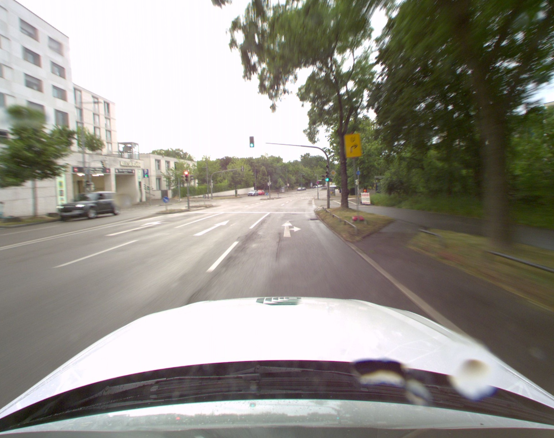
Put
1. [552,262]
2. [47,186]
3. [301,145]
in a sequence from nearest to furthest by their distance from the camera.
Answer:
[552,262] → [301,145] → [47,186]

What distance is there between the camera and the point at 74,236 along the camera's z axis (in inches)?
399

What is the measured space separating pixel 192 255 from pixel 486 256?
6.01 meters

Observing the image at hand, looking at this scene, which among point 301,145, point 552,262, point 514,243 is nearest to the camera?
point 552,262

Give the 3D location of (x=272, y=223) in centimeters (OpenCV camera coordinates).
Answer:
(-23, 21, 1317)

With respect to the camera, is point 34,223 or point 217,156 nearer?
point 34,223

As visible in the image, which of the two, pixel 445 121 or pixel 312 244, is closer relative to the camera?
pixel 312 244

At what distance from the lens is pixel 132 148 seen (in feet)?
144

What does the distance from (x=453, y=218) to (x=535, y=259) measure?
807 cm

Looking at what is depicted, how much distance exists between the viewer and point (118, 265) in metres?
6.00

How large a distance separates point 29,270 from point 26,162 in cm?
1630

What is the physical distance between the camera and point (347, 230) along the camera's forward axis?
9.79 meters

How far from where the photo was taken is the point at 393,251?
22.5 ft

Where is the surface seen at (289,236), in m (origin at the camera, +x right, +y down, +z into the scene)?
(0.41, 0.57, 9.61)

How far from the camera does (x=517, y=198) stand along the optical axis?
1109 cm

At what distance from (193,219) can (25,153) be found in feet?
38.2

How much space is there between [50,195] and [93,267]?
2867 cm

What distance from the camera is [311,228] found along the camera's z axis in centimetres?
1166

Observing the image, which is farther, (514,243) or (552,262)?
(514,243)

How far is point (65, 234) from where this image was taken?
10.7 m

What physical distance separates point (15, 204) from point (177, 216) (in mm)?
17297

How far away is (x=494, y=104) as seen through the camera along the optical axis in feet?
16.6

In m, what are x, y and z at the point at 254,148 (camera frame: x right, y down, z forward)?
(-1.86, -5.75, 22.28)
